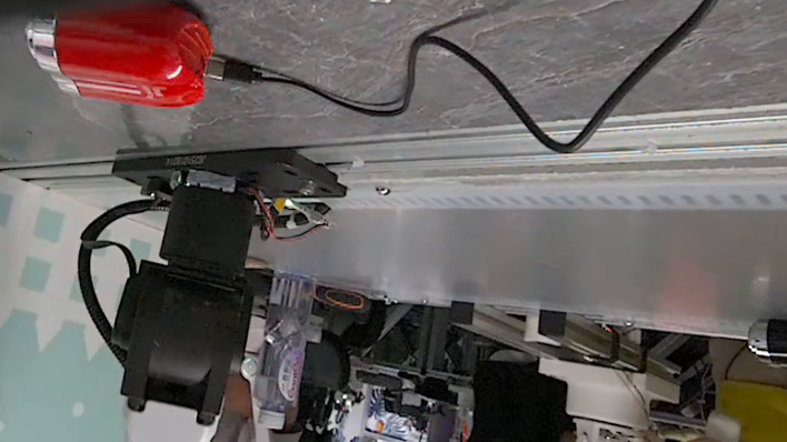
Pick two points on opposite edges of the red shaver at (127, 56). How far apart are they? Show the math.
True span ≈ 7.2 cm
Edges: (32, 56), (212, 56)
Span in pixels = 212 − 32 = 180 px
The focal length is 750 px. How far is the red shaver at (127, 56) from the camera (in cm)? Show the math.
Distance from the camera = focal length × true span / span in pixels = 750 × 7.2 / 180 = 30.0 cm
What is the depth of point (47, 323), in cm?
79.7
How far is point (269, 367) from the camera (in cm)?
95.1
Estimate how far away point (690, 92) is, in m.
0.285
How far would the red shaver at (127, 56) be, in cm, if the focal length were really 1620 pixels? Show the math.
Distance from the camera = focal length × true span / span in pixels = 1620 × 7.2 / 180 = 64.8 cm
